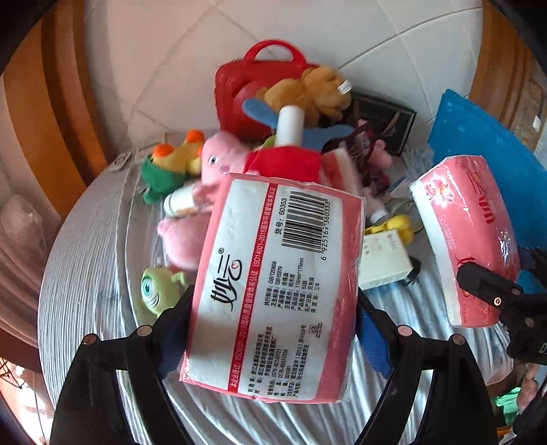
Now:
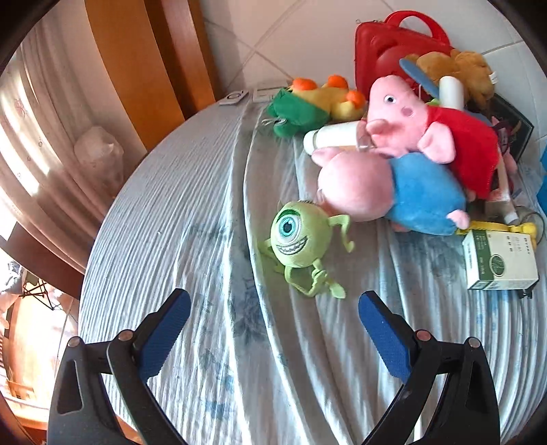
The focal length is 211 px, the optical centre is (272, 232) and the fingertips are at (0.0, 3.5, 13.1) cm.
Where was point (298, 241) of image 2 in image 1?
[154, 297]
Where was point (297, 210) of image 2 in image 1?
[150, 275]
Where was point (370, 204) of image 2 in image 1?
[195, 261]
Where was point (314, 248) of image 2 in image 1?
[166, 300]
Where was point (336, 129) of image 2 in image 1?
[180, 194]
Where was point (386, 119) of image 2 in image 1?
[206, 183]
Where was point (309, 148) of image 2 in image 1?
[168, 211]
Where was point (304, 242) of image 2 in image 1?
[158, 297]
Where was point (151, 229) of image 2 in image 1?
[73, 299]
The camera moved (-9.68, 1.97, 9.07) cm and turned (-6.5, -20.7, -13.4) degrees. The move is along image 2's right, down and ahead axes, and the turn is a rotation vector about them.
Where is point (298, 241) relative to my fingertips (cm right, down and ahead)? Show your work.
Match in image 1: (154, 297)
Lens distortion: too large to triangulate
Depth by eye ≈ 19.4 cm
Right of the camera = (x - centre x) × depth / focal length = (298 - 272) × 19.4 / 211 = 2.4 cm
Down from the camera = (y - centre y) × depth / focal length = (241 - 232) × 19.4 / 211 = 0.8 cm
From the fingertips = (right, down, depth) - fingertips = (2.4, 0.8, 19.4) - (0.0, 3.5, 13.1) = (2.4, -2.7, 6.3) cm
Would the fingertips close on that exact spot? no
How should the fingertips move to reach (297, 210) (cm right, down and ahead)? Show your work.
Match in image 1: (150, 275)
Lens distortion: too large to triangulate
Depth by eye ≈ 19.9 cm
Right of the camera = (x - centre x) × depth / focal length = (297 - 272) × 19.9 / 211 = 2.4 cm
Down from the camera = (y - centre y) × depth / focal length = (210 - 232) × 19.9 / 211 = -2.1 cm
From the fingertips = (right, down, depth) - fingertips = (2.4, -2.1, 19.9) - (0.0, 3.5, 13.1) = (2.4, -5.6, 6.8) cm
Would the fingertips close on that exact spot? no
